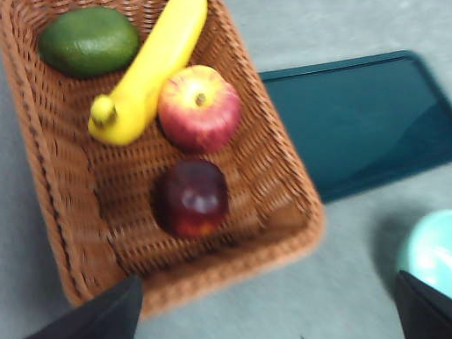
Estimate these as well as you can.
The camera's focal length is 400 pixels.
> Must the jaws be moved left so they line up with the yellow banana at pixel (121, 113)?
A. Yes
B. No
A
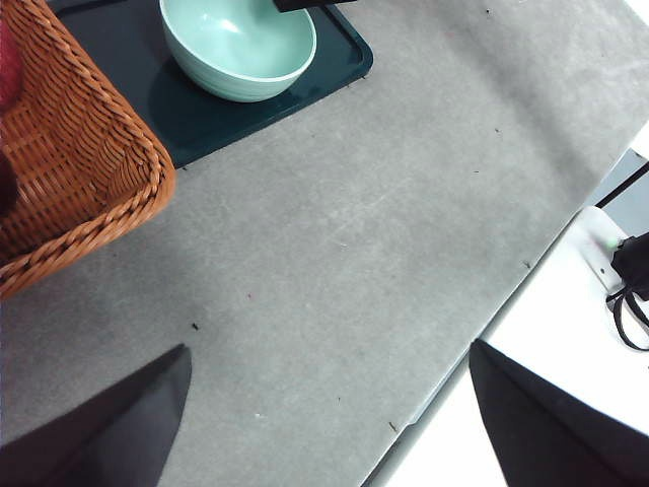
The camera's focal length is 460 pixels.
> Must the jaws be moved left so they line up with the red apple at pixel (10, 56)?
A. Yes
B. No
A
